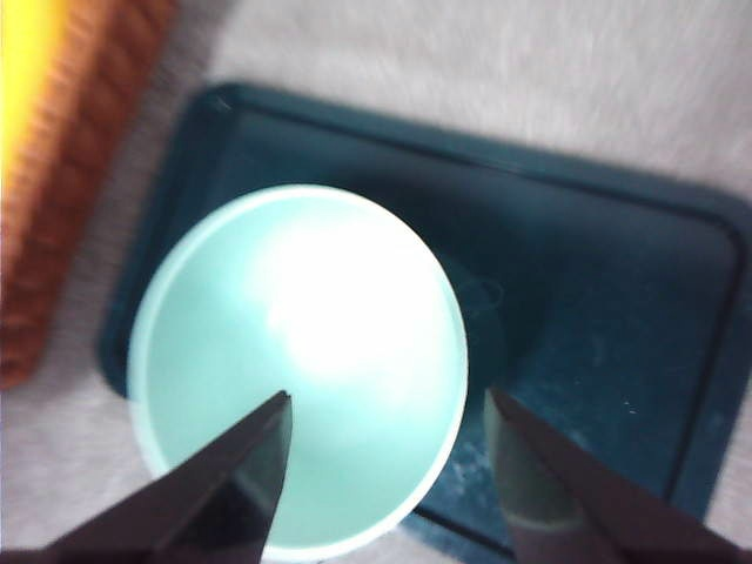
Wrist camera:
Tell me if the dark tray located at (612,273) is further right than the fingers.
Yes.
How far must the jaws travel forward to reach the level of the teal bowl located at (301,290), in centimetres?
About 11.0 centimetres, forward only.
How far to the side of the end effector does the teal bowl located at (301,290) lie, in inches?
Roughly 1.5 inches to the left.
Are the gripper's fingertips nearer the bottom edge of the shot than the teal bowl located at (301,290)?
Yes.
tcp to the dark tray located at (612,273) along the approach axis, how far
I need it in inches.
3.4 inches forward.
